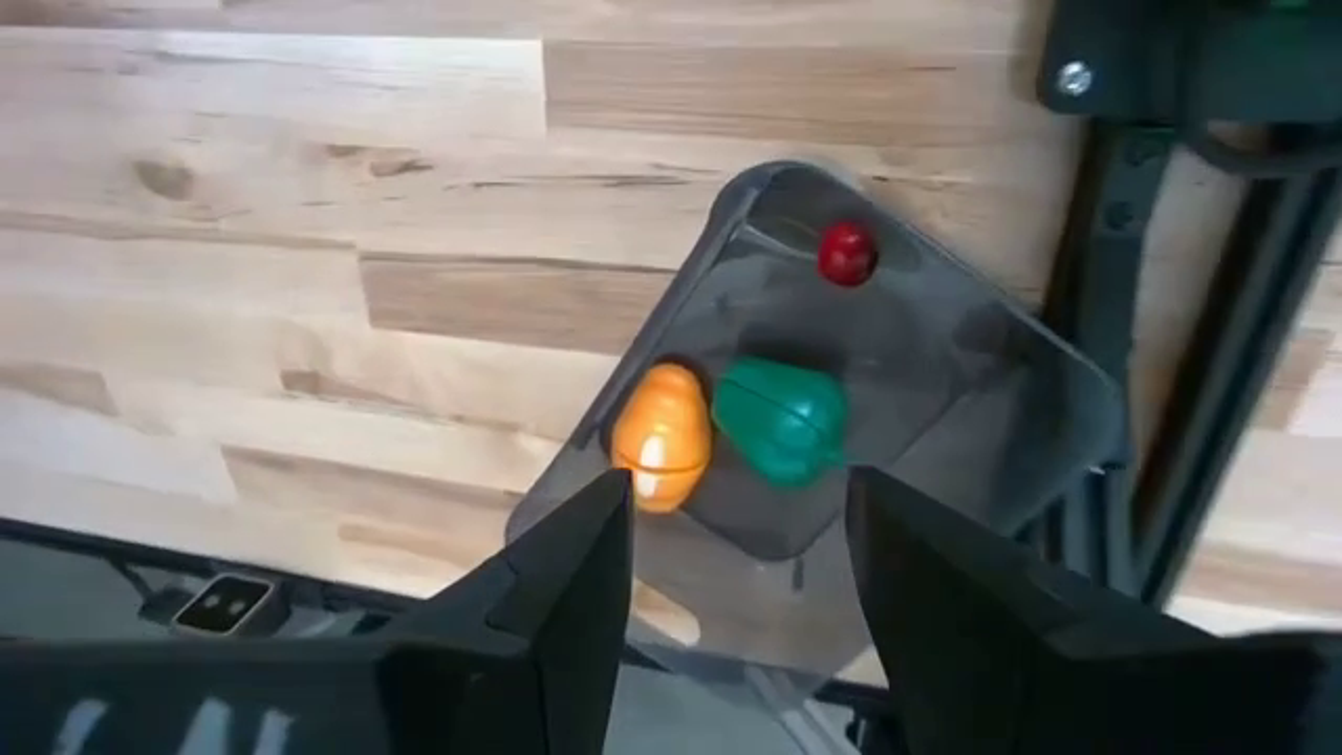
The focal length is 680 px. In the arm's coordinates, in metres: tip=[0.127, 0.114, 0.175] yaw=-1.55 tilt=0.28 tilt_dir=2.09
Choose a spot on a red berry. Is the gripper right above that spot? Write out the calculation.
Red berry: pixel (843, 252)
Spot straight below the gripper: (829, 209)
Offset right in the image: about 0.008 m
Offset up in the image: about -0.009 m
Image right, in the arm's axes = (cos(yaw), sin(yaw)) = (cos(-1.55), sin(-1.55)) = (0.021, -1.000)
Image up, in the arm's axes = (-sin(yaw), cos(yaw)) = (1.000, 0.021)
Move = offset right * image right + offset up * image up = 0.008 * (0.021, -1.000) + (-0.009) * (1.000, 0.021) = (-0.009, -0.008) m
Goal = tip + move = (0.127, 0.114) + (-0.009, -0.008) = (0.118, 0.106) m
Length of the move = sqrt((-0.009)^2 + (-0.008)^2) = 0.012 m
Lined up (within 0.02 m)? 0.012 < 0.02, so yes
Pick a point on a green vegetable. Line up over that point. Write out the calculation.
Green vegetable: pixel (781, 422)
Spot straight below the gripper: (829, 209)
Offset right in the image: about -0.008 m
Offset up in the image: about -0.072 m
Image right, in the arm's axes = (cos(yaw), sin(yaw)) = (cos(-1.55), sin(-1.55)) = (0.021, -1.000)
Image up, in the arm's axes = (-sin(yaw), cos(yaw)) = (1.000, 0.021)
Move = offset right * image right + offset up * image up = -0.008 * (0.021, -1.000) + (-0.072) * (1.000, 0.021) = (-0.072, 0.006) m
Goal = tip + move = (0.127, 0.114) + (-0.072, 0.006) = (0.055, 0.120) m
Length of the move = sqrt((-0.072)^2 + 0.006^2) = 0.072 m
Lined up already (within 0.02 m)? 0.072 >= 0.02, so no
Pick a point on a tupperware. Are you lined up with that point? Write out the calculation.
Tupperware: pixel (955, 357)
Spot straight below the gripper: (829, 209)
Offset right in the image: about 0.058 m
Offset up in the image: about -0.057 m
Image right, in the arm's axes = (cos(yaw), sin(yaw)) = (cos(-1.55), sin(-1.55)) = (0.021, -1.000)
Image up, in the arm's axes = (-sin(yaw), cos(yaw)) = (1.000, 0.021)
Move = offset right * image right + offset up * image up = 0.058 * (0.021, -1.000) + (-0.057) * (1.000, 0.021) = (-0.056, -0.059) m
Goal = tip + move = (0.127, 0.114) + (-0.056, -0.059) = (0.071, 0.055) m
Length of the move = sqrt((-0.056)^2 + (-0.059)^2) = 0.081 m
Lined up (within 0.02 m)? 0.081 >= 0.02, so no
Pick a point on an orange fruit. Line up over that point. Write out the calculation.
Orange fruit: pixel (661, 439)
Spot straight below the gripper: (829, 209)
Offset right in the image: about -0.059 m
Offset up in the image: about -0.093 m
Image right, in the arm's axes = (cos(yaw), sin(yaw)) = (cos(-1.55), sin(-1.55)) = (0.021, -1.000)
Image up, in the arm's axes = (-sin(yaw), cos(yaw)) = (1.000, 0.021)
Move = offset right * image right + offset up * image up = -0.059 * (0.021, -1.000) + (-0.093) * (1.000, 0.021) = (-0.094, 0.057) m
Goal = tip + move = (0.127, 0.114) + (-0.094, 0.057) = (0.033, 0.171) m
Length of the move = sqrt((-0.094)^2 + 0.057^2) = 0.110 m
Lined up already (within 0.02 m)? 0.110 >= 0.02, so no
